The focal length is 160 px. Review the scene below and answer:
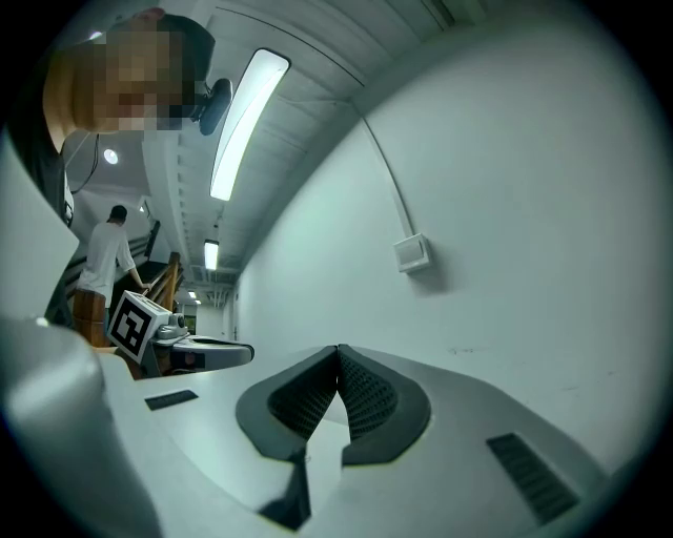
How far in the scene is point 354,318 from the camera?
570mm

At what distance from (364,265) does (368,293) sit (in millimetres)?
105

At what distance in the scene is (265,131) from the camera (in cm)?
98.1

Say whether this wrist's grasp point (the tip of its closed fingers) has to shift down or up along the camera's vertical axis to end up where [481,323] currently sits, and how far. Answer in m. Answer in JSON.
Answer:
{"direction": "down", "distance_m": 0.071}

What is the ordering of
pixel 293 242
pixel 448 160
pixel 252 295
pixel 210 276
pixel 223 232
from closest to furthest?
pixel 448 160 → pixel 293 242 → pixel 252 295 → pixel 223 232 → pixel 210 276

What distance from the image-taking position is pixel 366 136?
0.645m

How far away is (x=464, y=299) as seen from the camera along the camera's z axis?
0.317 meters

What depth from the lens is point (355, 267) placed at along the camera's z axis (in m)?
0.600

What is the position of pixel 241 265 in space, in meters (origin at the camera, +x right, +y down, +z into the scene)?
(-1.975, -0.068, 2.938)

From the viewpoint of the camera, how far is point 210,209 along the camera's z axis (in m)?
1.653

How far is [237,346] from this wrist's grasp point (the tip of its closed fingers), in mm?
157

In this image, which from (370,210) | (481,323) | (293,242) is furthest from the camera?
(293,242)

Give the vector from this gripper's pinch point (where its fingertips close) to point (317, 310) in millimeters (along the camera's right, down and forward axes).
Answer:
(-97, 153, 652)

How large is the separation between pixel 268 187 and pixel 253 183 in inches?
6.53

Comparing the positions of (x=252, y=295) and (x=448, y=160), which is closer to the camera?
(x=448, y=160)

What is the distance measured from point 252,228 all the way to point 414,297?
96.38 inches

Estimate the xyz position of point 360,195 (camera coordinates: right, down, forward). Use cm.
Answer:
(9.2, -30.7, 63.1)

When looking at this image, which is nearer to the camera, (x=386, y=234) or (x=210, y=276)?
(x=386, y=234)

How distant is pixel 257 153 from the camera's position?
1154 millimetres

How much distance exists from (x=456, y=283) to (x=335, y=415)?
71.2cm

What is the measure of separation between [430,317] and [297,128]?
59.99 inches

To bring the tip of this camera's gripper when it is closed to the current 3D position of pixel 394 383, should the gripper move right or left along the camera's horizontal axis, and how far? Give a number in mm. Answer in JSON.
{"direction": "right", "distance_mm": 33}

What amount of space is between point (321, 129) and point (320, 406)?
61.80 inches

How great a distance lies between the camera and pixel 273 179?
1.464 metres

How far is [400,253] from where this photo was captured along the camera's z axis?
1.378 feet

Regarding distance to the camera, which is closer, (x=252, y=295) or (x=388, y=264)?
(x=388, y=264)

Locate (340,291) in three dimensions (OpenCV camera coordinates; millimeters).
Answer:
(8, 95, 651)
